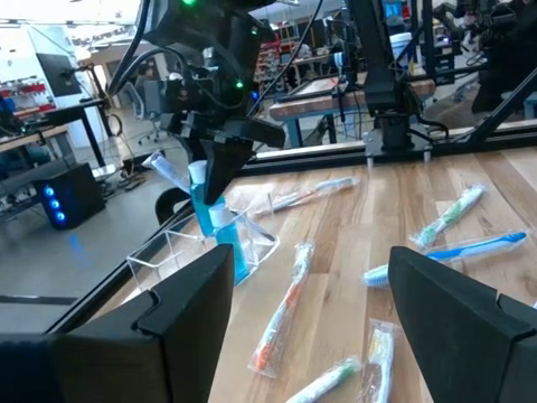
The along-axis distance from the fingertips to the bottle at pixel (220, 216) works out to 0.28 m.
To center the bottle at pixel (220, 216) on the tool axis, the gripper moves 0.08 m left and 0.10 m down.
